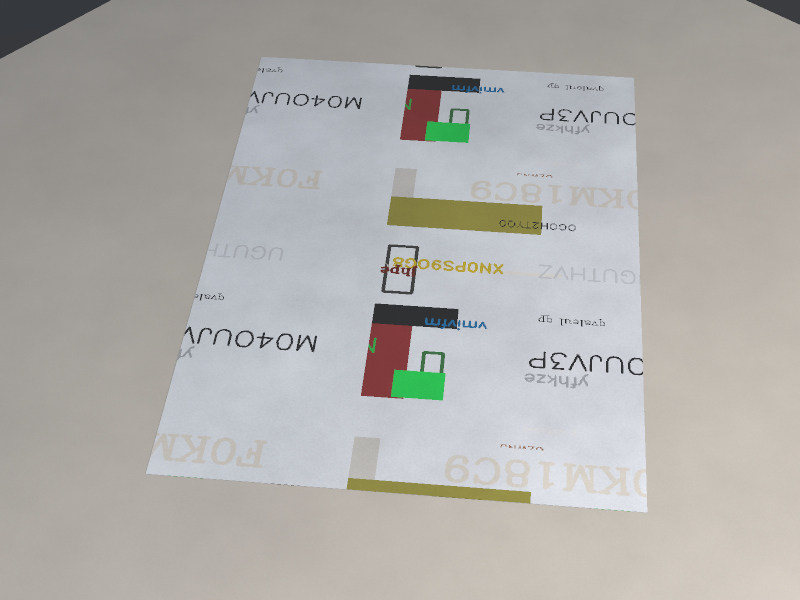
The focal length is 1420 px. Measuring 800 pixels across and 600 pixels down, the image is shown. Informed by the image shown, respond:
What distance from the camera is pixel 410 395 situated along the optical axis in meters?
0.628

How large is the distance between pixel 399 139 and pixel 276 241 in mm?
99

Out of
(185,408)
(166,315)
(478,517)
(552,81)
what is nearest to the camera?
(478,517)

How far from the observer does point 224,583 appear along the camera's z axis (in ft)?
1.838

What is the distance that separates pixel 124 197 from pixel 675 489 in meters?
0.315

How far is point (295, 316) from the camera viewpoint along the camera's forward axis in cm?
66.2

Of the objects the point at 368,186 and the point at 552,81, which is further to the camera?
the point at 552,81

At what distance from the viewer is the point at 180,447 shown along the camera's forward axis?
0.608 metres

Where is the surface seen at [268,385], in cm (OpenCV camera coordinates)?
(-5.9, 3.8, 63.2)

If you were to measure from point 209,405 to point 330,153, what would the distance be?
0.587 ft

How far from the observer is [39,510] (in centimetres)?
58.5

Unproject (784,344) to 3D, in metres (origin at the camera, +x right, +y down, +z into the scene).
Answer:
(0.176, 0.020, 0.649)

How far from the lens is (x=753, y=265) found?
2.249 ft

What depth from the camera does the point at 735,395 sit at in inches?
24.72

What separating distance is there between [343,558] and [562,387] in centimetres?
13.1

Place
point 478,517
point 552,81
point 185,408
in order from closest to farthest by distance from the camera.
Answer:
point 478,517 → point 185,408 → point 552,81

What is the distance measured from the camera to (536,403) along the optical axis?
62.4 centimetres

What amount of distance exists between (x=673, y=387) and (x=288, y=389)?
17.1 cm

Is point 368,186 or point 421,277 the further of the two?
point 368,186

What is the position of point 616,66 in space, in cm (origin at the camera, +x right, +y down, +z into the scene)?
(12.2, -13.1, 79.8)

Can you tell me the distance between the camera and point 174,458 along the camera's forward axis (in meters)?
0.603

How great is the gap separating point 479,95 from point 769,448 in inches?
10.69

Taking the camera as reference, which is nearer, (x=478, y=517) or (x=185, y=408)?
(x=478, y=517)
